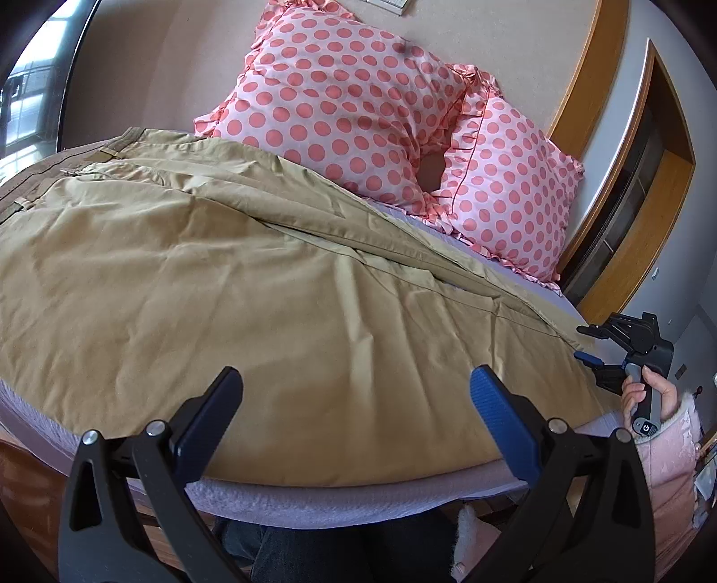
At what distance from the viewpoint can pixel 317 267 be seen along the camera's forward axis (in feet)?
0.731

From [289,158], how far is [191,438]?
40.4cm

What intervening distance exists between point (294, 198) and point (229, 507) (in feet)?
1.053

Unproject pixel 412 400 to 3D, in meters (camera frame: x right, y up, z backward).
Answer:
(0.032, -0.064, -0.154)

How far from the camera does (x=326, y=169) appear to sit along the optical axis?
15.79 inches

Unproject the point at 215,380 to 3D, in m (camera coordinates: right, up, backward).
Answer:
(-0.054, -0.033, -0.091)

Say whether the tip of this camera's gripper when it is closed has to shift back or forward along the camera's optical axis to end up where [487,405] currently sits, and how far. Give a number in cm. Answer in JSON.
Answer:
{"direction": "back", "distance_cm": 4.0}

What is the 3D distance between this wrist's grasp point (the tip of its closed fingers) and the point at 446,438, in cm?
7.2

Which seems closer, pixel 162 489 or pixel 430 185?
pixel 162 489

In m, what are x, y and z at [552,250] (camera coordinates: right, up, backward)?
(0.459, 0.101, -0.527)

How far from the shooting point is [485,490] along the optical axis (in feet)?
0.409

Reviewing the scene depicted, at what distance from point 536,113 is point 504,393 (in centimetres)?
79.8

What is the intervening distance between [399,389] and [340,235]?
0.522 ft

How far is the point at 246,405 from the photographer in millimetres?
111

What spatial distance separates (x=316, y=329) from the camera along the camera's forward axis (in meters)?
0.169

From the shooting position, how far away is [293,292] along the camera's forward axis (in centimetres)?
18.8

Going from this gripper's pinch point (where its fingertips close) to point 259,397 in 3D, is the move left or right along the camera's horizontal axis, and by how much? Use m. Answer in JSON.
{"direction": "left", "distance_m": 0.046}

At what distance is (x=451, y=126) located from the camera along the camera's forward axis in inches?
20.20

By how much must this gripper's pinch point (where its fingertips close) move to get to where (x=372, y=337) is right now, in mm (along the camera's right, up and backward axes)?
(10, 5, -53)

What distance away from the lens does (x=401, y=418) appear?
0.457 feet

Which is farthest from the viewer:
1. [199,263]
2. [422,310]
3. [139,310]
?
[422,310]

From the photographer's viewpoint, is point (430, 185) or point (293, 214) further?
point (430, 185)

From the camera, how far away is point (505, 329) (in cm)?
28.0

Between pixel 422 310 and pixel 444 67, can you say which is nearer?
pixel 422 310

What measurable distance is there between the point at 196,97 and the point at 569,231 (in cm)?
117.5

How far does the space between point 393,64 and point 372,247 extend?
1.317ft

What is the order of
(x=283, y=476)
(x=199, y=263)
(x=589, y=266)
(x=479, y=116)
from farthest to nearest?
1. (x=589, y=266)
2. (x=479, y=116)
3. (x=199, y=263)
4. (x=283, y=476)
